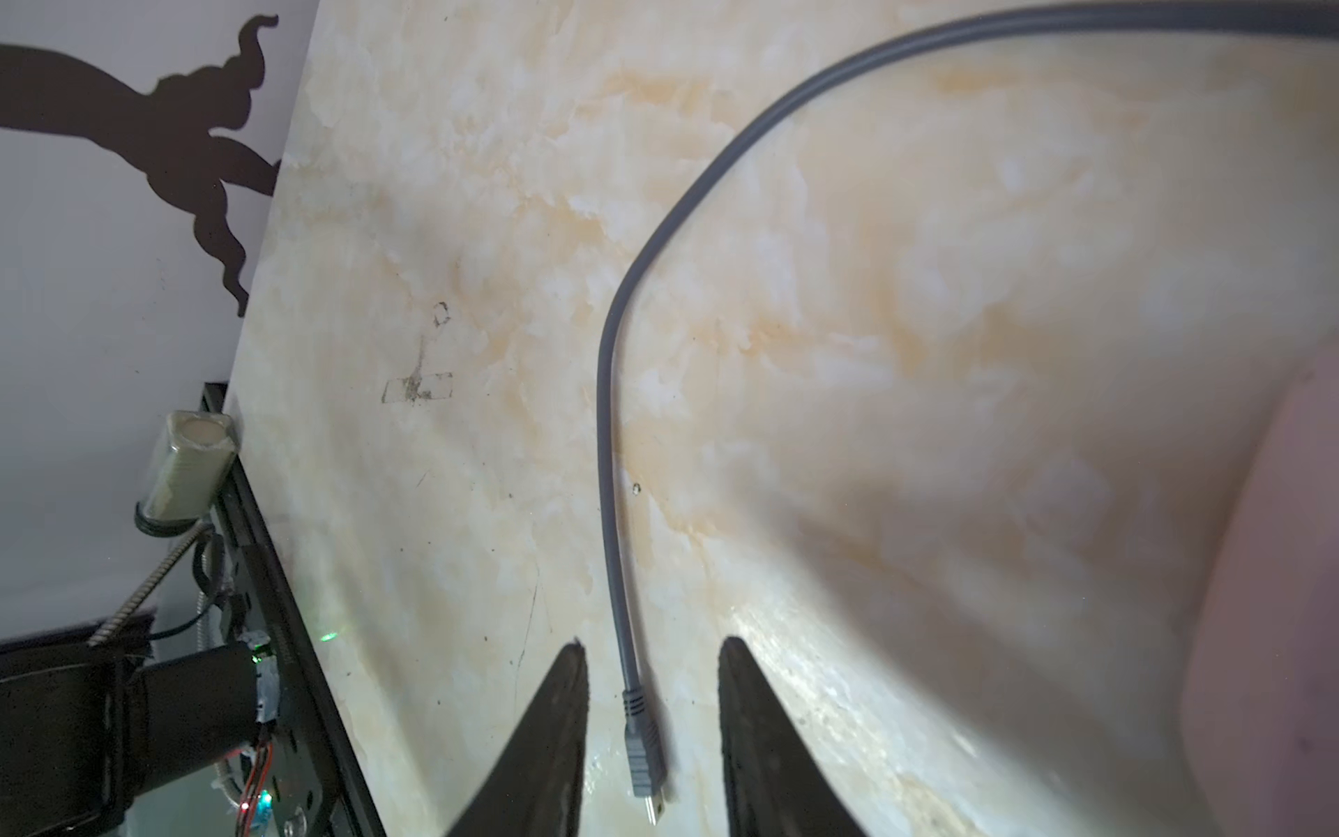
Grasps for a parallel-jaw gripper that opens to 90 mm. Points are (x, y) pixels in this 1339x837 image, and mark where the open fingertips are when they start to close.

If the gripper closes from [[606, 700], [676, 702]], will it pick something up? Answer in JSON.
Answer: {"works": true}

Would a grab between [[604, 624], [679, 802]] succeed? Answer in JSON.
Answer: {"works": false, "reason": "slips"}

